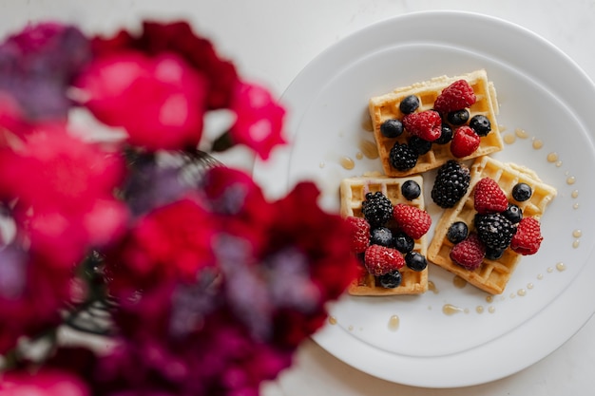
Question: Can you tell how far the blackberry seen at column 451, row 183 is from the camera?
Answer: 28.3 in

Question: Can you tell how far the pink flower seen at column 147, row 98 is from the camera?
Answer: 17.5 in

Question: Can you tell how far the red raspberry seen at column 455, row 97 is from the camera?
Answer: 27.8 in

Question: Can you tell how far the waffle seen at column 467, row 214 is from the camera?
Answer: 29.2 in

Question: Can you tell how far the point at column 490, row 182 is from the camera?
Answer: 28.4 in

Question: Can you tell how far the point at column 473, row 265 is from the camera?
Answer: 28.4 in

